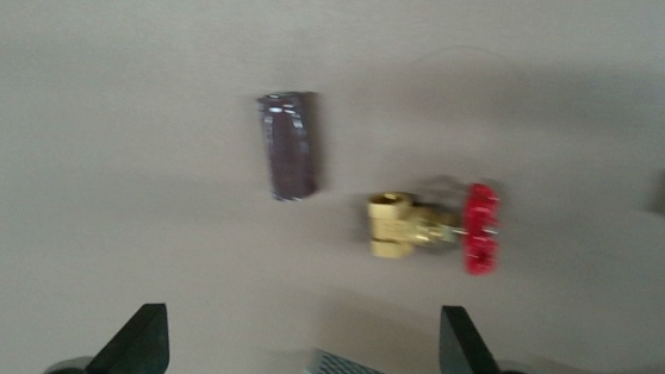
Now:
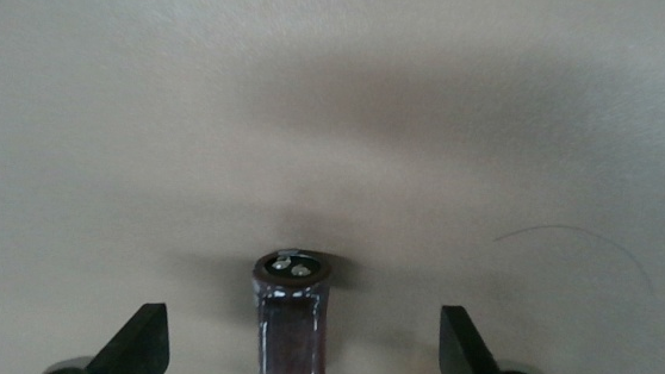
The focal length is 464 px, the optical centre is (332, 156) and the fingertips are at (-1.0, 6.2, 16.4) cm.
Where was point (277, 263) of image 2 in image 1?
[271, 96]
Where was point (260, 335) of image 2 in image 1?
[266, 136]
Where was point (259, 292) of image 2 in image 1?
[261, 109]
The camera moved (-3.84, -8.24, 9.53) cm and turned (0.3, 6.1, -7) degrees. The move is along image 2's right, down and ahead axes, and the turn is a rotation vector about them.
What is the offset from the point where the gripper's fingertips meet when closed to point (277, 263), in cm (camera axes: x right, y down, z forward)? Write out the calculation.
Match in image 1: (271, 96)
Lens distortion: small
With the camera's turn undone = (271, 96) rotated by (-0.3, -6.1, 7) degrees = (228, 87)
Disparity in y = 87 - 263 = -176 px
Pixels from centre = 87 - 156 = -69 px
Depth = (focal length · move down - pixels from centre · move ahead) / disparity = (464 · (-8.24) - (-69) · 9.53) / (-176) = (-3823.36 - (-657.57)) / (-176) = -3165.79 / (-176) = 18.0 cm
Right of the camera = (x - centre x) · depth / focal length = (277 - 332) · 18.0 / 464 = -2.1 cm
Down from the camera = (y - centre y) · depth / focal length = (263 - 156) · 18.0 / 464 = 4.2 cm
Offset = (right, down, depth) - fingertips = (-2.1, 4.2, 18.0) - (-1.0, 6.2, 16.4) = (-1.1, -2.0, 1.6) cm
Would the fingertips close on that exact spot? no
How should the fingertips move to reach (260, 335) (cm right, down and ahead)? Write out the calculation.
Match in image 1: (266, 136)
Lens distortion: small
With the camera's turn undone = (266, 136) rotated by (-0.3, -6.1, 7) degrees = (218, 127)
Disparity in y = 127 - 335 = -208 px
Pixels from centre = 127 - 156 = -29 px
Depth = (focal length · move down - pixels from centre · move ahead) / disparity = (464 · (-8.24) - (-29) · 9.53) / (-208) = (-3823.36 - (-276.37)) / (-208) = -3546.99 / (-208) = 17.1 cm
Right of the camera = (x - centre x) · depth / focal length = (260 - 332) · 17.1 / 464 = -2.7 cm
Down from the camera = (y - centre y) · depth / focal length = (335 - 156) · 17.1 / 464 = 6.6 cm
Offset = (right, down, depth) - fingertips = (-2.7, 6.6, 17.1) - (-1.0, 6.2, 16.4) = (-1.7, 0.4, 0.7) cm
Would the fingertips close on that exact spot? maybe
